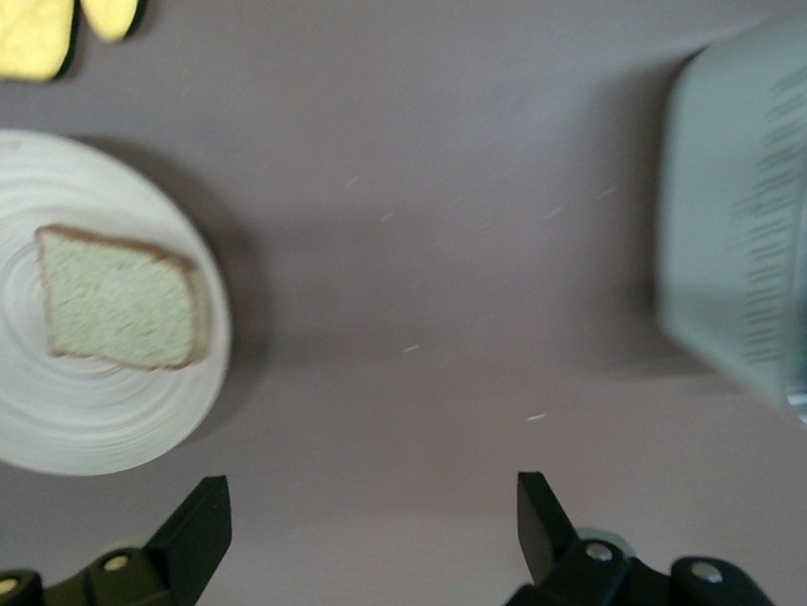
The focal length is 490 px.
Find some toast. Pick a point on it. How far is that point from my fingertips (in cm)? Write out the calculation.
Where the fingertips would meet: pixel (374, 482), depth ≈ 16.4 cm
Toast: pixel (121, 313), depth ≈ 41.3 cm
Forward = object depth − fingertip depth = 41.3 − 16.4 = 24.9 cm
Right of the fingertips ≈ -23.2 cm
Down from the fingertips ≈ -5.2 cm
Straight-line distance = √(forward² + right² + down²) = √(24.9² + (-23.2)² + (-5.2)²) = 34.4 cm
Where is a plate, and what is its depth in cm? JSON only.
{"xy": [75, 423], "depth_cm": 46.5}
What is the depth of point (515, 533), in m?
0.51
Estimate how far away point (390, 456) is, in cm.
49.1
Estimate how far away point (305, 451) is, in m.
0.49
